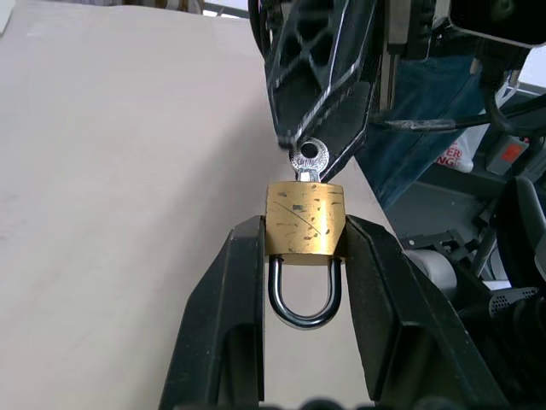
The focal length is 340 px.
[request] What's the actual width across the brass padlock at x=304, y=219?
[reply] Roughly 2.3 cm
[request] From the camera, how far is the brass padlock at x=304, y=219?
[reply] Roughly 9.2 cm
